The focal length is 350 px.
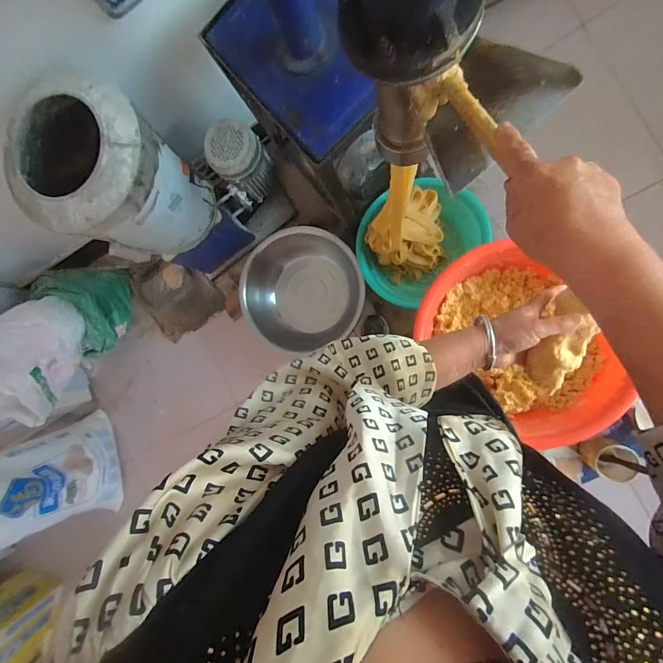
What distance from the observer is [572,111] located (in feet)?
4.60

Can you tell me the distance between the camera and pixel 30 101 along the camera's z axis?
0.87 meters

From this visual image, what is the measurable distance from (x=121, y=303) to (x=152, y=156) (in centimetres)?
108.0

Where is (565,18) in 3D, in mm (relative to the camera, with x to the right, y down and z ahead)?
(893, -1194, 1328)

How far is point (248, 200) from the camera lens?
131.6 centimetres

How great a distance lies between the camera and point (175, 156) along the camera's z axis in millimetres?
952

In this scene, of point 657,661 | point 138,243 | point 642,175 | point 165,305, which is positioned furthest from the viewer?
point 165,305

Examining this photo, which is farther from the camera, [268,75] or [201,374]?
[201,374]

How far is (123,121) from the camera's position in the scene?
0.78m

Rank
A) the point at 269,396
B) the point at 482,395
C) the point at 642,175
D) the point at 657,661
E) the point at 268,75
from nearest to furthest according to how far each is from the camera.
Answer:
the point at 657,661
the point at 269,396
the point at 482,395
the point at 268,75
the point at 642,175

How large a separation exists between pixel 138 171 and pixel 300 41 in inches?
17.74

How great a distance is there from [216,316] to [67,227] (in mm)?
888

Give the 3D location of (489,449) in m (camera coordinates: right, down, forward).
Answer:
(0.107, 0.080, 0.236)

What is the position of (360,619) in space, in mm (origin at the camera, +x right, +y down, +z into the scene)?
(12, 122, 148)

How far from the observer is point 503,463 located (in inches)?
8.69

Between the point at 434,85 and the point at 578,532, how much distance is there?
0.43 m

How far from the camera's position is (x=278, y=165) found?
4.781 ft

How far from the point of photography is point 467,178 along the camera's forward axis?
380 mm

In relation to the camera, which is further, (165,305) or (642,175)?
(165,305)

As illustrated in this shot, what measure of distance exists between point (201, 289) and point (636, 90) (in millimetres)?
1923

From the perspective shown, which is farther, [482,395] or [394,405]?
[482,395]

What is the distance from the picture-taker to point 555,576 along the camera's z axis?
18.9cm

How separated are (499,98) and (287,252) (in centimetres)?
108.3
